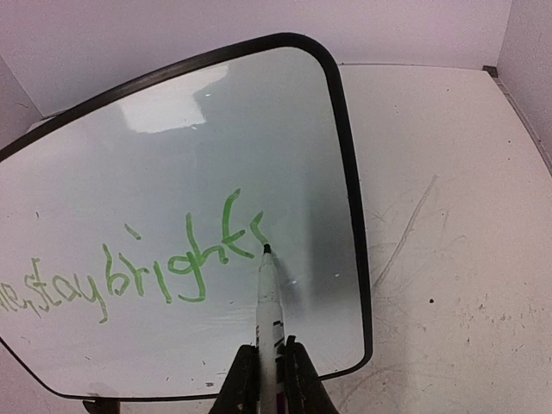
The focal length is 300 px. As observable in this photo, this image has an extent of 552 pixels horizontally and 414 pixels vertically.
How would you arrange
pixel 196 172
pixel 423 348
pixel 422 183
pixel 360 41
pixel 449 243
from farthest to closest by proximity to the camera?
pixel 360 41 > pixel 422 183 > pixel 449 243 > pixel 423 348 > pixel 196 172

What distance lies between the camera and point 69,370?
0.589 feet

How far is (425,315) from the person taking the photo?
214mm

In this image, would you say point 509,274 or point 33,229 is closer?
point 33,229

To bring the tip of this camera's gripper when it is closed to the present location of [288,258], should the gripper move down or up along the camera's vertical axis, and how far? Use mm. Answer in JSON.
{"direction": "up", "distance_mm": 29}

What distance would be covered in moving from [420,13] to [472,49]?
0.408 feet

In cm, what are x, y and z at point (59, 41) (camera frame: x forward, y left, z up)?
(48.7, 48.5, 38.9)

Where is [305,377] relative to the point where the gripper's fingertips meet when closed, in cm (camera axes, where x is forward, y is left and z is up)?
(-2.3, -0.7, 0.6)

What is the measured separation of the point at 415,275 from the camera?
0.236 meters

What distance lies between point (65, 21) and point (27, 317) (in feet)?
2.050

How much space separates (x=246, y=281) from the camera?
0.143 m

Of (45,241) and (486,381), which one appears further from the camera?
(486,381)

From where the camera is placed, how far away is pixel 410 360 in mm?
196

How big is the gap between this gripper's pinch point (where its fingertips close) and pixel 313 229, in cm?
6.0

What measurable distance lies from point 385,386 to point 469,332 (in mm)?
85

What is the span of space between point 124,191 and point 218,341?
0.326ft

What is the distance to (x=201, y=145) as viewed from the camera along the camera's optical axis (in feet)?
0.377

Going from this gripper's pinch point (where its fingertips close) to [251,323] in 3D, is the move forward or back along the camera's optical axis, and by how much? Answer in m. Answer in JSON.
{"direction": "forward", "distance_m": 0.060}

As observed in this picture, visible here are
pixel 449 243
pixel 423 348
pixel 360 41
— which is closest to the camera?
pixel 423 348

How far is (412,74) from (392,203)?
10.61 inches

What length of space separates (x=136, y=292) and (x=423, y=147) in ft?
1.085

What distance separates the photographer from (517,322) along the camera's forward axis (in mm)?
185

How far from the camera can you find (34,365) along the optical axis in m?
0.181

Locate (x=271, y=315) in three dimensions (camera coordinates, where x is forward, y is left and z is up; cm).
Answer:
(10.0, -0.1, -3.7)

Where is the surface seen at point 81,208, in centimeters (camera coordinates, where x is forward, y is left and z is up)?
(12.4, 9.1, 0.1)

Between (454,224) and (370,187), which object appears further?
(370,187)

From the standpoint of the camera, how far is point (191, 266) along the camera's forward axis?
0.138 meters
